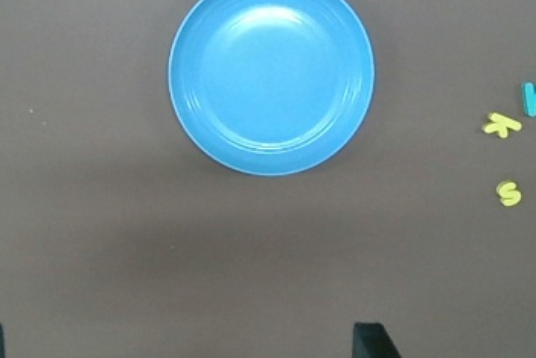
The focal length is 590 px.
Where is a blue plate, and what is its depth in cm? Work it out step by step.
Pixel: (271, 64)
Edge pixels: (169, 73), (373, 73)
Apparent span = 373 - 169 = 204 px
Actual span ≈ 19.6 cm
Depth = focal length * actual span / apparent span = 590 * 19.6 / 204 = 56.7 cm
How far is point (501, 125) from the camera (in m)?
0.596
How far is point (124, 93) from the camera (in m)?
0.596
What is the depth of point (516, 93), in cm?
59.4
